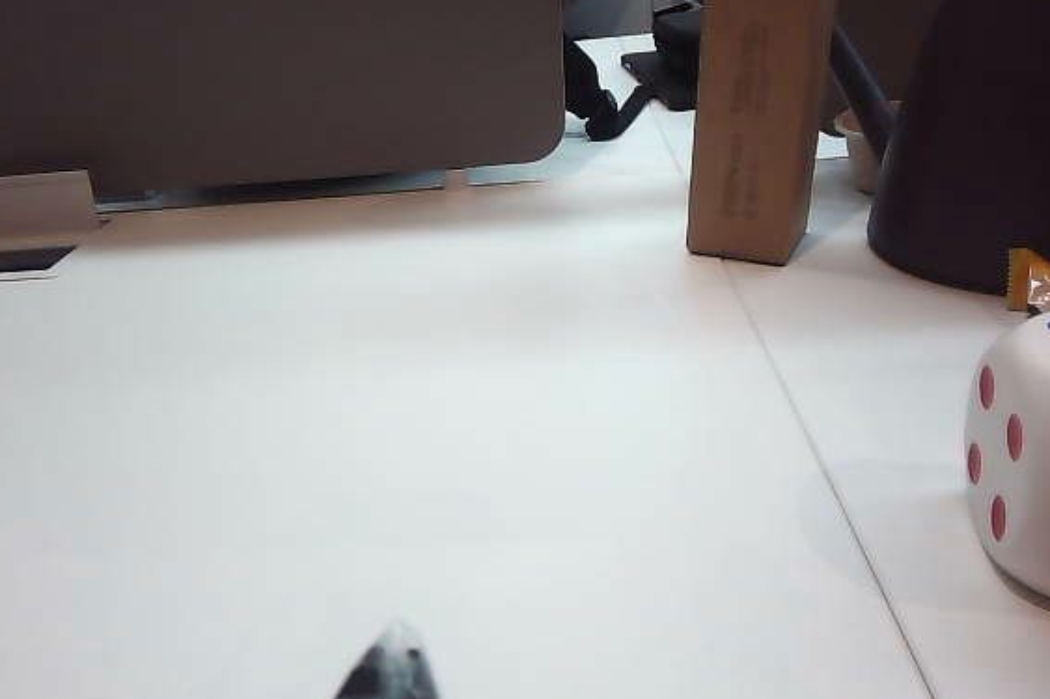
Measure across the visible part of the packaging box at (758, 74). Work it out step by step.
Actual size ≈ 7.3 cm
Edges: (700, 70), (824, 79)
Size in pixels = sqrt((824 - 700)^2 + (79 - 70)^2) = 124 px
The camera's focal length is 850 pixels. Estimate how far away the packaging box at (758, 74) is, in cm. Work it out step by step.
Depth = focal length * actual size / size in pixels = 850 * 7.3 / 124 = 50.0 cm
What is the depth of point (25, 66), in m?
0.723
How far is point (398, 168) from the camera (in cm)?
75.3
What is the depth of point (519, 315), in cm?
53.5
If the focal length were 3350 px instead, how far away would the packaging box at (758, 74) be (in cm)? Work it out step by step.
Depth = focal length * actual size / size in pixels = 3350 * 7.3 / 124 = 197.2 cm
